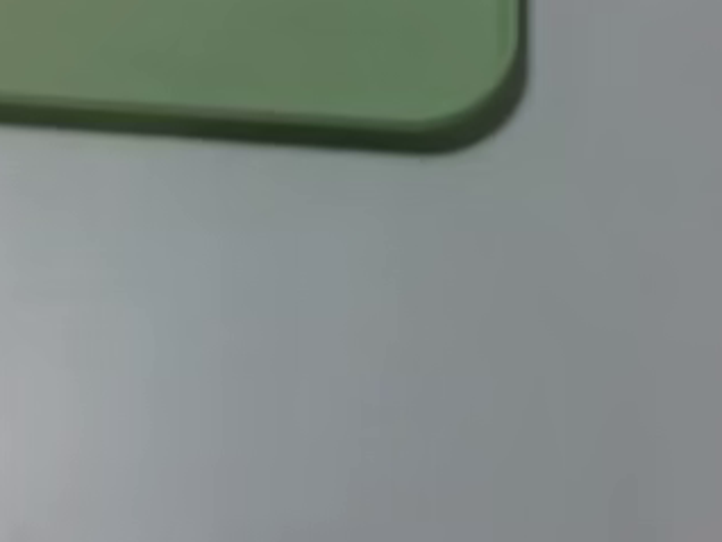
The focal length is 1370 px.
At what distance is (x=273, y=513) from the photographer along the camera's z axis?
1.158 ft

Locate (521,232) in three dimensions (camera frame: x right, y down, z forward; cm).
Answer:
(4.5, -1.1, 38.2)

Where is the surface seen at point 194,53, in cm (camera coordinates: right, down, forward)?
(-4.8, -6.3, 39.7)

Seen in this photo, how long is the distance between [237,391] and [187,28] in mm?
110

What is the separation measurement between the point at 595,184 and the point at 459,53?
2.17 inches

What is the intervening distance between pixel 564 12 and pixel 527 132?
4.2 centimetres

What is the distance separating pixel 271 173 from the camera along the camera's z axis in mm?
388

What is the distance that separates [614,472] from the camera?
0.359m

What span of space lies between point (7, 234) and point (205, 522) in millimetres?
98

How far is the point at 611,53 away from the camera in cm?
40.2

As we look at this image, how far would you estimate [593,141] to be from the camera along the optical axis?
0.392 m

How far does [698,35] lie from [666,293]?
82 mm

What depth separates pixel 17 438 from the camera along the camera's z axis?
0.359m

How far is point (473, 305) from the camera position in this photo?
37.4 cm

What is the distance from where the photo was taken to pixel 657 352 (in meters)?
0.371

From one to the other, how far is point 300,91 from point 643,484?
144 millimetres

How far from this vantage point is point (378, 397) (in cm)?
36.4

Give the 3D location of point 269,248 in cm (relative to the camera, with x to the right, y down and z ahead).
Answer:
(-2.5, -0.6, 37.9)
